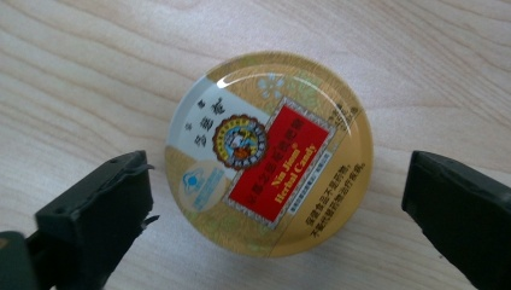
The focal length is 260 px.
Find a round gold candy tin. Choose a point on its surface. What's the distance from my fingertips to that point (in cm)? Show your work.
Where the fingertips would meet: at (275, 160), depth ≈ 11.2 cm
Round gold candy tin: at (269, 150), depth ≈ 8.6 cm
Ahead = object depth - fingertip depth = 8.6 - 11.2 = -2.6 cm
Right of the fingertips ≈ -0.4 cm
Down from the fingertips ≈ -0.5 cm
Distance = √(ahead² + right² + down²) = √((-2.6)² + (-0.4)² + (-0.5)²) = 2.7 cm
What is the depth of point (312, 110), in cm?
8.5
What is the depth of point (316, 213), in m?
0.09
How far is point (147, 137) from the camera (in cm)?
10.7
